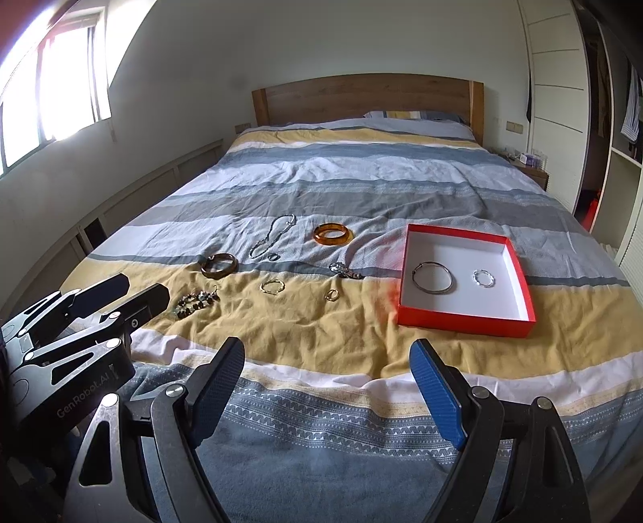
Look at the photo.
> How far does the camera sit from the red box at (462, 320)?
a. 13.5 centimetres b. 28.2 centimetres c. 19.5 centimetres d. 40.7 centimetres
b
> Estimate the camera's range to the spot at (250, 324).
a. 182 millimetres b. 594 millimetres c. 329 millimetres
c
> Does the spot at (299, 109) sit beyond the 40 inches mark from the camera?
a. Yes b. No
a
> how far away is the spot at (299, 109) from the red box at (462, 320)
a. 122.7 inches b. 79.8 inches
b
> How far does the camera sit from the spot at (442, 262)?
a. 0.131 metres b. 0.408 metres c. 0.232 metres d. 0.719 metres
b
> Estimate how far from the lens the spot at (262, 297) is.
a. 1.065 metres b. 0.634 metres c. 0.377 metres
c
